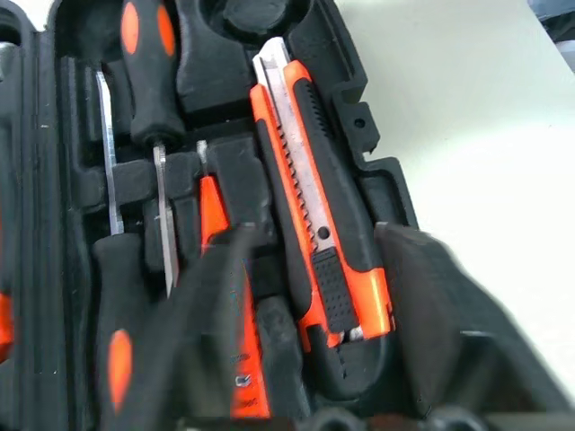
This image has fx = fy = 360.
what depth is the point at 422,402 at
The z-distance from the camera to the point at 422,402 is 7.5 cm.
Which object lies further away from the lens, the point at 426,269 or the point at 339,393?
Between the point at 426,269 and the point at 339,393, the more distant from the lens is the point at 339,393.
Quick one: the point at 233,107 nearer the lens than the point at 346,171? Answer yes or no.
No
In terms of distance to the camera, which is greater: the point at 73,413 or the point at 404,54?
In this photo, of the point at 73,413 and the point at 404,54, the more distant one is the point at 404,54.
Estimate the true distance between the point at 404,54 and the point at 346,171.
The direct distance between the point at 404,54 and the point at 346,171 works out to 9.9 cm.
